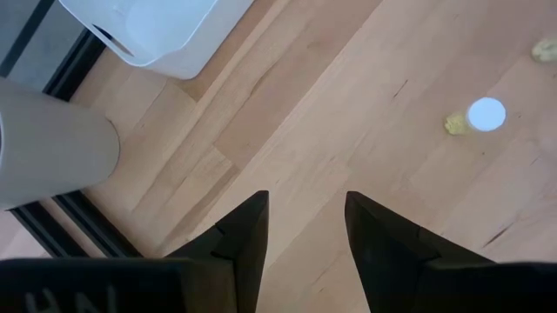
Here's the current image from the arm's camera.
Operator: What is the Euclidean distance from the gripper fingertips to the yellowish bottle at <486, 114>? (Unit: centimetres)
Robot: 19.8 cm
